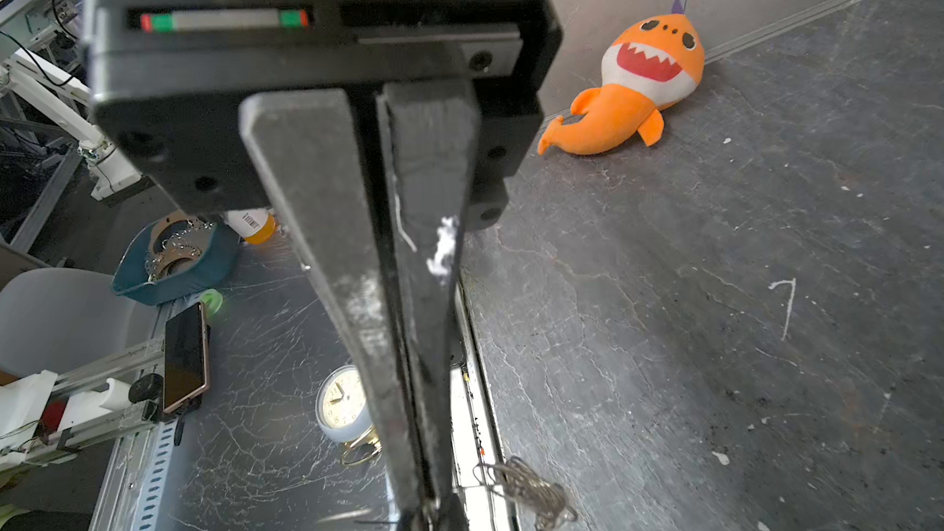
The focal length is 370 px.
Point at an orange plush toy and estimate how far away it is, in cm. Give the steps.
Pixel: (653, 61)
Edges: (601, 72), (663, 121)
Size in pixels = √((663 − 601)² + (121 − 72)²) = 79 px
Physical size ≈ 10.6 cm
Distance = focal length × physical size / size in pixels = 370 × 10.6 / 79 = 49.6 cm
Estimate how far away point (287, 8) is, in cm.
7.4
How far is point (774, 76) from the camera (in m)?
0.510
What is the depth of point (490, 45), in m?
0.087
